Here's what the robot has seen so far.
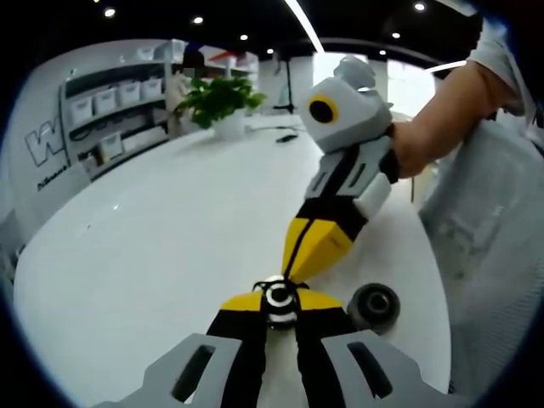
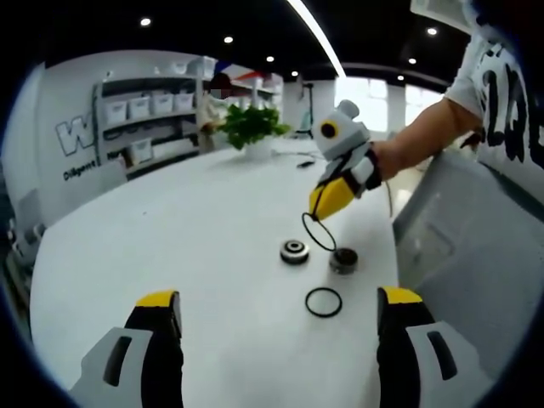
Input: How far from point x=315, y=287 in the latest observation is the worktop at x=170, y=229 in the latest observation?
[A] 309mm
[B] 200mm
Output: A
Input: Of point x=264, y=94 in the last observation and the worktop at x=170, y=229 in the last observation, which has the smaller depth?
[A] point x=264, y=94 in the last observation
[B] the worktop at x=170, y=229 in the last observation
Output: B
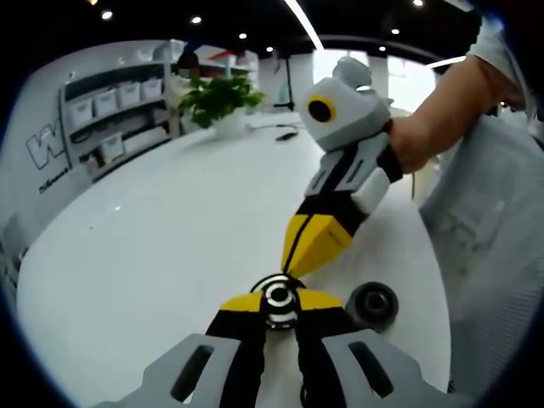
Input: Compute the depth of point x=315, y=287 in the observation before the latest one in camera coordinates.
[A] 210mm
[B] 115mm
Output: A
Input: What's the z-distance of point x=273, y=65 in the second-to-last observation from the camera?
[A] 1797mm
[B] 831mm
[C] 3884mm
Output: C
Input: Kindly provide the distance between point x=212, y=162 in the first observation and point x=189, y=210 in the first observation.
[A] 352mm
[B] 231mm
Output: B
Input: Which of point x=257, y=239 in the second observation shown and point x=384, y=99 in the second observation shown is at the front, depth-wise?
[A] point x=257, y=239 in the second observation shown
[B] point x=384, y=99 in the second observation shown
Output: A
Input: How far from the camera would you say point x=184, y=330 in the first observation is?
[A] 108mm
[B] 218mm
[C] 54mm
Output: A
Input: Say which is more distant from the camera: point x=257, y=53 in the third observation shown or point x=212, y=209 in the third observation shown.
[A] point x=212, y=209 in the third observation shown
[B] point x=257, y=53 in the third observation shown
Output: B
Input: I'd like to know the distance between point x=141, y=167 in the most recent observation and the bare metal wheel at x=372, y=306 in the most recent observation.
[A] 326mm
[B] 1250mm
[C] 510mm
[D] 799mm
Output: D
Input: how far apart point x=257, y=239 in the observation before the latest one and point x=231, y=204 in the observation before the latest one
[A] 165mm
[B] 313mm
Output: A
